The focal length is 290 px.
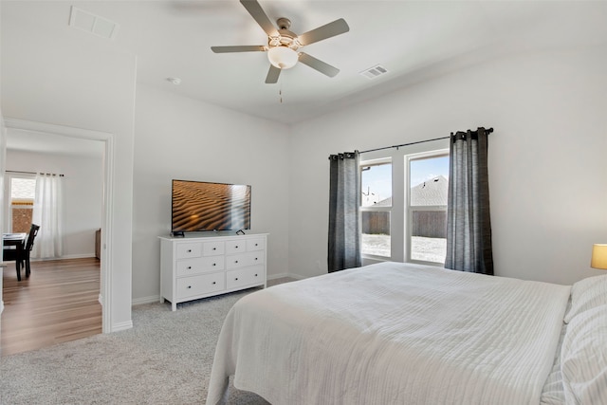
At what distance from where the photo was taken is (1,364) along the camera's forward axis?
2.18 metres

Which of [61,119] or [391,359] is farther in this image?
[61,119]

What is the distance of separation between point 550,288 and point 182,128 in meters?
4.27

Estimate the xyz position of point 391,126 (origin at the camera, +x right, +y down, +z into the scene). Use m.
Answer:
(1.17, -1.01, 3.83)

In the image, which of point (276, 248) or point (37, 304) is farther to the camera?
point (276, 248)

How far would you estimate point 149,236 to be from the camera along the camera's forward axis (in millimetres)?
3766

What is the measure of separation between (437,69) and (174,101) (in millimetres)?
3333

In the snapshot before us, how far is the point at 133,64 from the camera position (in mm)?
2965

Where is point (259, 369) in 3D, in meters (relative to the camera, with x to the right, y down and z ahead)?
(-0.22, 0.84, 1.46)

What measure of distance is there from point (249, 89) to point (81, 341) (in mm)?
3223

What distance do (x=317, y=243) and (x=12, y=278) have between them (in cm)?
516

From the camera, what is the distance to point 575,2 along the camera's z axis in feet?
6.82

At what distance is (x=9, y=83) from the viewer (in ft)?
7.94

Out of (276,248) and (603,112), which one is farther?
(276,248)

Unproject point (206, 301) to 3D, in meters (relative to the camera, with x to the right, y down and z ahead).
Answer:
(-1.27, 1.29, 3.76)

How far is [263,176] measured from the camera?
16.2 feet

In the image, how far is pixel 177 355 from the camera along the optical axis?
2.37 m

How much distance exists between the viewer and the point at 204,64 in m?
3.08

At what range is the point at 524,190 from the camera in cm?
278

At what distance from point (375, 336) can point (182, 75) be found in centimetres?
343

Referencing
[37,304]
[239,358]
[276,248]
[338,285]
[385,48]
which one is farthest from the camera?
[276,248]

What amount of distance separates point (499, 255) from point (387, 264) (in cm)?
122

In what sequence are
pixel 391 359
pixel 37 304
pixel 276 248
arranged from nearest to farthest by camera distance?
pixel 391 359, pixel 37 304, pixel 276 248
